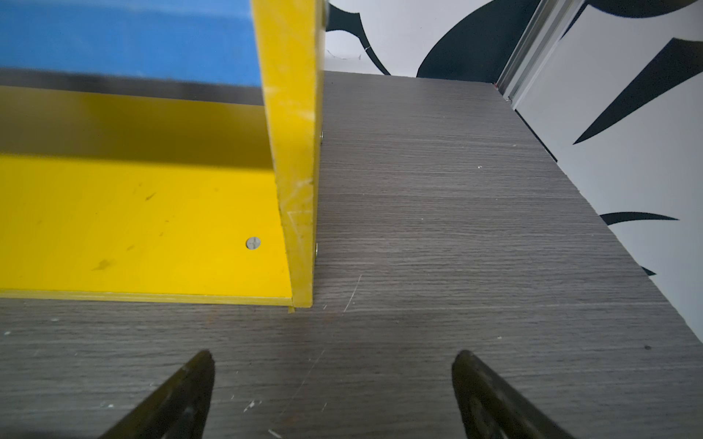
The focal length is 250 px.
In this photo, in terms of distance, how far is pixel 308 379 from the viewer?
13.6 cm

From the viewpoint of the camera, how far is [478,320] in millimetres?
163

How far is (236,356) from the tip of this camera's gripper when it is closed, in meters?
0.075

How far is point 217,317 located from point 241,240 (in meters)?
0.048

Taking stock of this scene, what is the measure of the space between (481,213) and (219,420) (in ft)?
0.771

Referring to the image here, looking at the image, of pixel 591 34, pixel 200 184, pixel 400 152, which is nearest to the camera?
pixel 200 184

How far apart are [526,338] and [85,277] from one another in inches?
10.94

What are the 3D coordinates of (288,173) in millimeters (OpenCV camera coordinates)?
(-14, -13, 73)

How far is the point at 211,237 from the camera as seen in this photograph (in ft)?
0.557

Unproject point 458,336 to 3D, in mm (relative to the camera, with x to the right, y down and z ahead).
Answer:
(78, 69, 156)

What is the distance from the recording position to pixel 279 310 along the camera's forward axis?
0.514 ft

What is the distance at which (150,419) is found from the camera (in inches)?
2.44

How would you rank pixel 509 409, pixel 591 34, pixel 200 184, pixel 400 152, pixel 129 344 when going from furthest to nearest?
pixel 591 34
pixel 400 152
pixel 200 184
pixel 129 344
pixel 509 409

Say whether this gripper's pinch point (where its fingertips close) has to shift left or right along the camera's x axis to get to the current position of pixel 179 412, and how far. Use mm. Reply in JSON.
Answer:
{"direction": "left", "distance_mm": 44}

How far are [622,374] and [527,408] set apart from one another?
0.526 feet

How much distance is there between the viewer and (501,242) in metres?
0.203

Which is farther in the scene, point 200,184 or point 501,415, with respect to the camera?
point 200,184

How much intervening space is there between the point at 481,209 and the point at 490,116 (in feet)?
0.553

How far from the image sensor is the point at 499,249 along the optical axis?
199 mm

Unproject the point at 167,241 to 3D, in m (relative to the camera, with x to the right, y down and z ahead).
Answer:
(-0.114, 0.013, 0.166)

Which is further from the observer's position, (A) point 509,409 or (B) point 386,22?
(B) point 386,22

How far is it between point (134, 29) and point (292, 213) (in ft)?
0.184

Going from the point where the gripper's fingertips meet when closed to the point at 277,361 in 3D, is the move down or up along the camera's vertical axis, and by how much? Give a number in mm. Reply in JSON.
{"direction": "down", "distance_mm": 25}

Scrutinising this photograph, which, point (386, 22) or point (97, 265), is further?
point (386, 22)

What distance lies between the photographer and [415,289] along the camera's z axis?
172 mm

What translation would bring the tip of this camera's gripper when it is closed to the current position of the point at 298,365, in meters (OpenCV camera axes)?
(-0.021, 0.027, 0.045)

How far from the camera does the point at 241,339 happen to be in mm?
146
